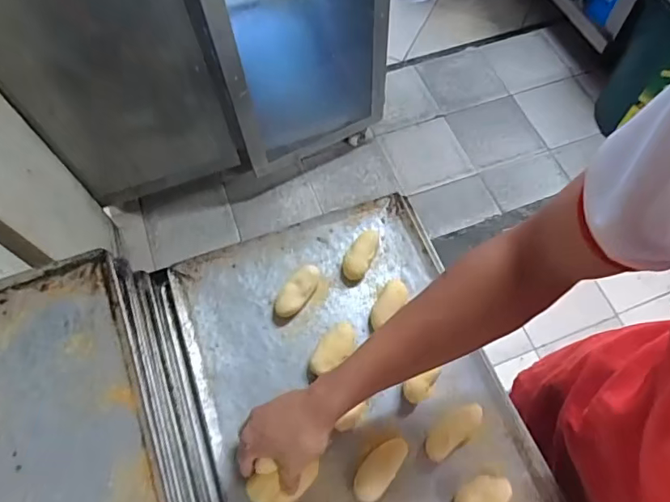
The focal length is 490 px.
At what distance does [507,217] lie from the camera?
64.68 inches

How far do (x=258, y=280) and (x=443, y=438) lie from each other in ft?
0.983

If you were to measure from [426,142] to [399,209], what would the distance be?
1.211 metres

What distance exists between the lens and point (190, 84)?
55.76 inches

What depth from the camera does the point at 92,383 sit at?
1.562 ft

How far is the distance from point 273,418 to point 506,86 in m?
1.770

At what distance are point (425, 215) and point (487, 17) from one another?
35.89 inches

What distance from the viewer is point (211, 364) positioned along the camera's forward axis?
0.602 metres

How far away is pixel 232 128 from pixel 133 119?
0.283 metres

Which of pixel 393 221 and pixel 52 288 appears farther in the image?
pixel 393 221

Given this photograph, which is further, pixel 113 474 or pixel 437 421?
pixel 437 421

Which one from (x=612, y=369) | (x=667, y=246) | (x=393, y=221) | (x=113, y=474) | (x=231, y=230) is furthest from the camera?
(x=231, y=230)

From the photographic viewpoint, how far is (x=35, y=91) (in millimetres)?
1295

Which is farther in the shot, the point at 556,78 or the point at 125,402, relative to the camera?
the point at 556,78

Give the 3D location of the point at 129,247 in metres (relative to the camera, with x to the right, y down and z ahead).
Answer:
(-0.718, -0.012, 1.768)

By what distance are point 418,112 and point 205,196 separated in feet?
2.833

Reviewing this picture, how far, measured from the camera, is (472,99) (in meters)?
1.874

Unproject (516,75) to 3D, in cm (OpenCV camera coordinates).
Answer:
(70.9, -68.3, 187.9)

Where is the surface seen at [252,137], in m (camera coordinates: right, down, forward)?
(-0.259, -0.361, 1.573)

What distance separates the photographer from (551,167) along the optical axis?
5.579 ft

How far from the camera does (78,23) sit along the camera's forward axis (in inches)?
47.94

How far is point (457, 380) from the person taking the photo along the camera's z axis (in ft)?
1.863

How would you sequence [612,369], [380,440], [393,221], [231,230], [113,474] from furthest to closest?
[231,230], [393,221], [380,440], [612,369], [113,474]
